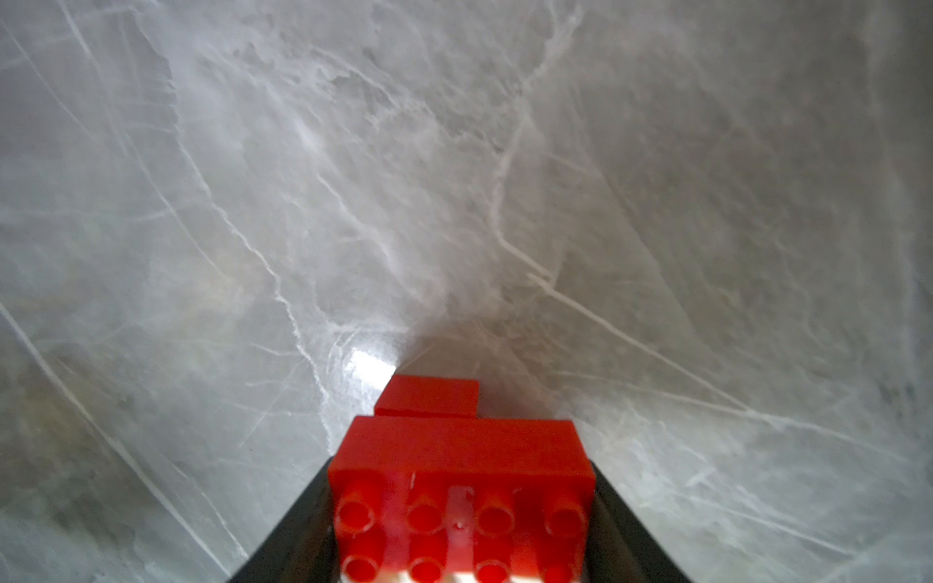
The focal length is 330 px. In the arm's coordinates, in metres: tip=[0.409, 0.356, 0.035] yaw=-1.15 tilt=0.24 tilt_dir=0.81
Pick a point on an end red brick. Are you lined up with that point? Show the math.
End red brick: pixel (459, 469)
Going straight down, the gripper lands at: (465, 476)
Error right in the image: about 0.000 m
Error up in the image: about 0.014 m
Image right, in the arm's axes = (cos(yaw), sin(yaw)) = (cos(-1.15), sin(-1.15)) = (0.408, -0.913)
Image up, in the arm's axes = (-sin(yaw), cos(yaw)) = (0.913, 0.408)
Move = error right * image right + error up * image up = 0.000 * (0.408, -0.913) + 0.014 * (0.913, 0.408) = (0.013, 0.006) m
New position = tip + move = (0.409, 0.356) + (0.013, 0.006) = (0.422, 0.362) m
Distance to move = sqrt(0.013^2 + 0.006^2) = 0.014 m
Lined up (within 0.02 m)? 0.014 < 0.02, so yes
